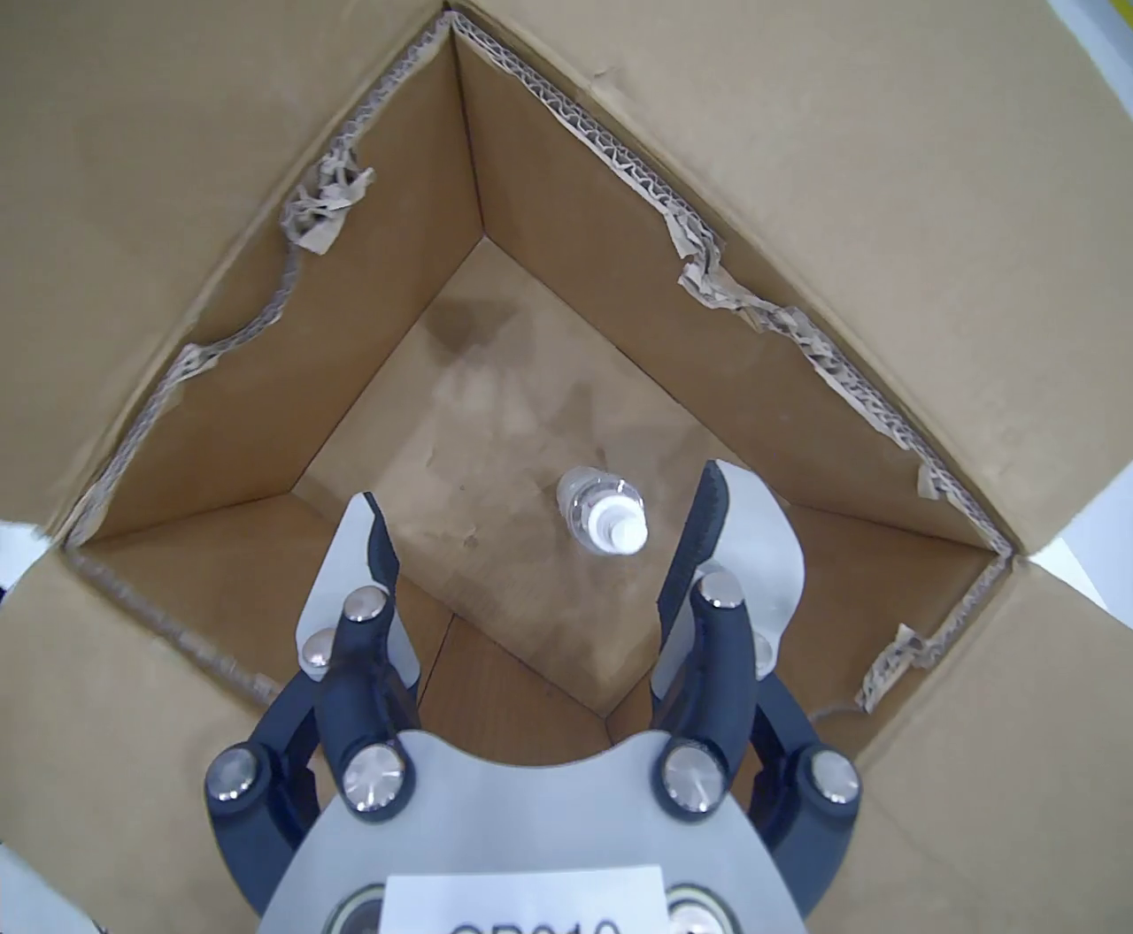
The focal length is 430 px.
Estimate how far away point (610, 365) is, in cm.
30.1
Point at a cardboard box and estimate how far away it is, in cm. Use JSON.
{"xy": [906, 339], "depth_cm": 15.0}
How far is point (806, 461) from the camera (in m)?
0.23
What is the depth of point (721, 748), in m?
0.06
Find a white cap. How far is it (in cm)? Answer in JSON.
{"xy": [615, 524], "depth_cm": 18.3}
